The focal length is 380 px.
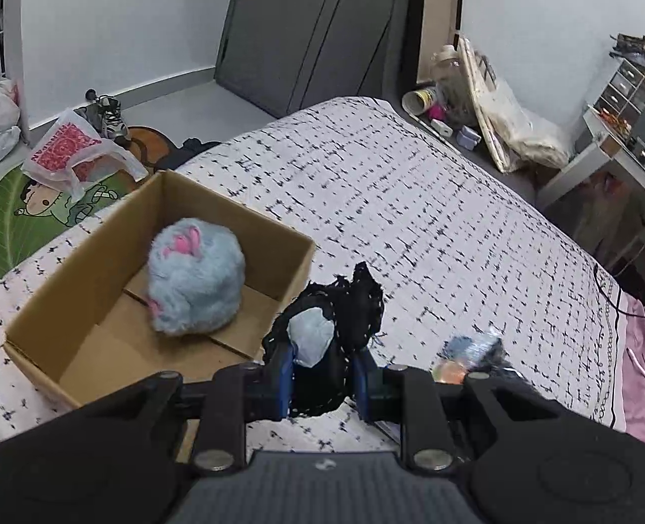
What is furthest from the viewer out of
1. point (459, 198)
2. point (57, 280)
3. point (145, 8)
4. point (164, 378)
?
point (145, 8)

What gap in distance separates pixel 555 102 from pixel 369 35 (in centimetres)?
63.6

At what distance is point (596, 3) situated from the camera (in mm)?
630

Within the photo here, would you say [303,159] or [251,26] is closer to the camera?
[303,159]

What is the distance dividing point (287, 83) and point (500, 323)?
4.172 ft

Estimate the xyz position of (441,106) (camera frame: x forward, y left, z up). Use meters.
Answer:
(0.847, -0.298, 0.390)

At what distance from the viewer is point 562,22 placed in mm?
728

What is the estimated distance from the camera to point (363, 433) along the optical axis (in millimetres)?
293

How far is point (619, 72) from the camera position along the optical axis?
61.7 cm

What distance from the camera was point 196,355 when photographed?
29.3 centimetres

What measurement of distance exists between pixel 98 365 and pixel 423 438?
0.922 ft

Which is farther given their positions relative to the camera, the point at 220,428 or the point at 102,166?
the point at 102,166

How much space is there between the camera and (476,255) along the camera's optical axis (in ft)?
1.587

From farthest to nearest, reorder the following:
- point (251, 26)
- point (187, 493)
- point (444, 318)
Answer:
point (251, 26) > point (444, 318) > point (187, 493)

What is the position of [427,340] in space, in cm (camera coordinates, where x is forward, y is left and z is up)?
(37.0, -10.8, -8.1)

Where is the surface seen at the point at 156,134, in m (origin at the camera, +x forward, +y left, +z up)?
(1.152, 0.574, 0.441)

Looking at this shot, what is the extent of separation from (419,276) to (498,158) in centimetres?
50.2

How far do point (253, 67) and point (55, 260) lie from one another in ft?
4.490

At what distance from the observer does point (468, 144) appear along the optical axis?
78.7 cm

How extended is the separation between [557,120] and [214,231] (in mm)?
1049

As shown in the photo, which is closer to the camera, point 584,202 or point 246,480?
point 246,480

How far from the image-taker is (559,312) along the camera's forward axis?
0.457 m

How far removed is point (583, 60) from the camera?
0.748m
